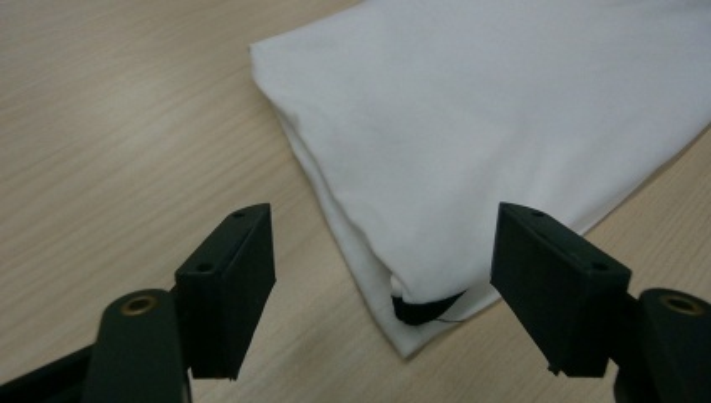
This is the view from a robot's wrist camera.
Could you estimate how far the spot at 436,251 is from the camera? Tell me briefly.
The camera is separated from the spot at 436,251 by 5.6 inches.
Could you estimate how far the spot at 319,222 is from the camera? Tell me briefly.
The camera is separated from the spot at 319,222 by 6.1 inches.
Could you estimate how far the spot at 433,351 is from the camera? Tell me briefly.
The camera is separated from the spot at 433,351 by 5.0 inches.
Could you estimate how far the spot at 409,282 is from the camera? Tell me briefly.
The camera is separated from the spot at 409,282 by 5.3 inches.
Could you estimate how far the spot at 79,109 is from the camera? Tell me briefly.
The camera is separated from the spot at 79,109 by 7.7 inches.
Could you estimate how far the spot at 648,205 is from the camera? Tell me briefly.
The camera is separated from the spot at 648,205 by 6.1 inches.
